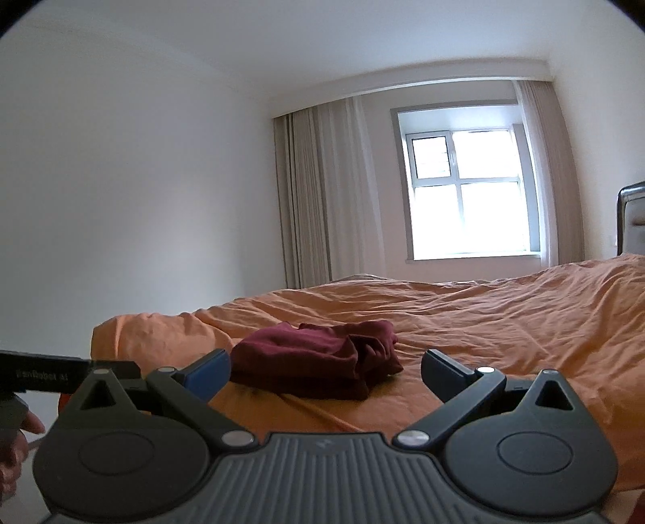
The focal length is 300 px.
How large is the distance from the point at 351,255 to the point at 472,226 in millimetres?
1512

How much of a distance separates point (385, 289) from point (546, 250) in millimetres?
2379

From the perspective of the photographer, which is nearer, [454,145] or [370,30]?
[370,30]

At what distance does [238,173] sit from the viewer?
271.1cm

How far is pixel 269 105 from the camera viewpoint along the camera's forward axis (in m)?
3.148

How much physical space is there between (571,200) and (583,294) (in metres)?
2.417

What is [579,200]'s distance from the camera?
208.0 cm

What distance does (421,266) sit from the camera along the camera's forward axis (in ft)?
9.539

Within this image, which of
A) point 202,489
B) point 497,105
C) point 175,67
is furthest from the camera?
point 497,105

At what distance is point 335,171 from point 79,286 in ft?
8.764

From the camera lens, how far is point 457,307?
761mm

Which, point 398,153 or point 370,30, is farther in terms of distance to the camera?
point 398,153

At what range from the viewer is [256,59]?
225.0cm

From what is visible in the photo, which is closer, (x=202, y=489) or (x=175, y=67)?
(x=202, y=489)

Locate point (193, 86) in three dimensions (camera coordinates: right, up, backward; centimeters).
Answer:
(-117.3, 168.6, -205.9)

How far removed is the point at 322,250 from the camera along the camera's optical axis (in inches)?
129.67

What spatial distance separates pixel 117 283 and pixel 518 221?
12.894 ft

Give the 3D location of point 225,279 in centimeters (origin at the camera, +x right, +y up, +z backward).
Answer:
(-88.8, -2.5, -255.0)

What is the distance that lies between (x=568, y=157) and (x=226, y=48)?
3398 mm

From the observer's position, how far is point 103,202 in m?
1.449

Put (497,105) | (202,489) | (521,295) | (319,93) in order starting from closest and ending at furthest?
(202,489), (521,295), (497,105), (319,93)

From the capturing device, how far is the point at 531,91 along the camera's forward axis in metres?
2.090

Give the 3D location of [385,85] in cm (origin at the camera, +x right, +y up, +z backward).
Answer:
(61.1, 197.7, -259.2)
